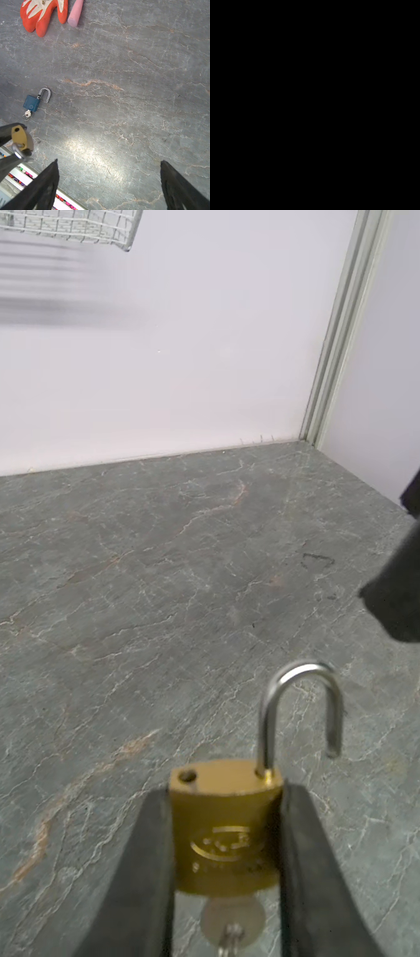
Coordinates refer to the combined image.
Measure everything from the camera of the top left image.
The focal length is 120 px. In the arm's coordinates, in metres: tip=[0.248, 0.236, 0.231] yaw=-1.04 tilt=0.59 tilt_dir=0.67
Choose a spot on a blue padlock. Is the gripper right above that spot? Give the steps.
Blue padlock: pixel (32, 104)
Going straight down, the gripper lands at: (115, 131)
Offset right in the image ≈ -0.232 m
Offset up in the image ≈ 0.069 m
Image right, in the arm's axes = (cos(yaw), sin(yaw)) = (cos(-1.04), sin(-1.04)) = (0.506, -0.862)
Image up, in the arm's axes = (-sin(yaw), cos(yaw)) = (0.862, 0.506)
Move = offset right × image right + offset up × image up = -0.232 × (0.506, -0.862) + 0.069 × (0.862, 0.506) = (-0.058, 0.235) m
Goal = tip + move = (0.248, 0.236) + (-0.058, 0.235) = (0.190, 0.471) m
Length of the move = √((-0.058)² + 0.235²) = 0.242 m
Lined up (within 0.02 m)? 0.242 ≥ 0.02, so no
